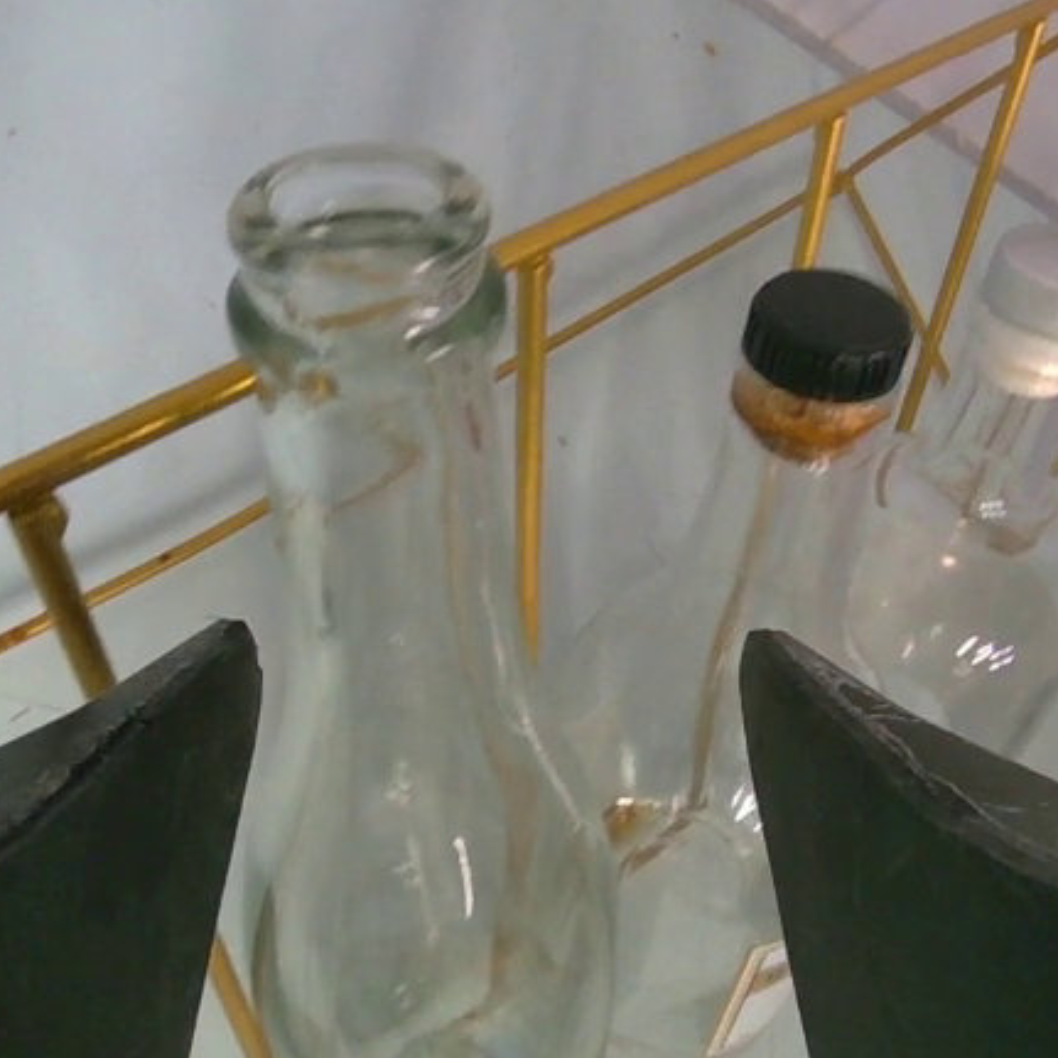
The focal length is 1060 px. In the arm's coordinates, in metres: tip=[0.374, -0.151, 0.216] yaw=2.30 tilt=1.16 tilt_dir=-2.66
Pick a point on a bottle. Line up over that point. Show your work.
Bottle: at (646, 681)
Going straight down, the gripper lands at: (473, 658)
Error right in the picture ≈ 0.074 m
Error up in the picture ≈ 0.003 m
Picture right, in the arm's axes = (cos(yaw), sin(yaw)) = (cos(2.30), sin(2.30)) = (-0.666, 0.746)
Picture up, in the arm's axes = (-sin(yaw), cos(yaw)) = (-0.746, -0.666)
Move = error right × picture right + error up × picture up = 0.074 × (-0.666, 0.746) + 0.003 × (-0.746, -0.666) = (-0.052, 0.053) m
Goal = tip + move = (0.374, -0.151) + (-0.052, 0.053) = (0.322, -0.098) m
Length of the move = √((-0.052)² + 0.053²) = 0.074 m
Already lined up (within 0.02 m)? 0.074 ≥ 0.02, so no
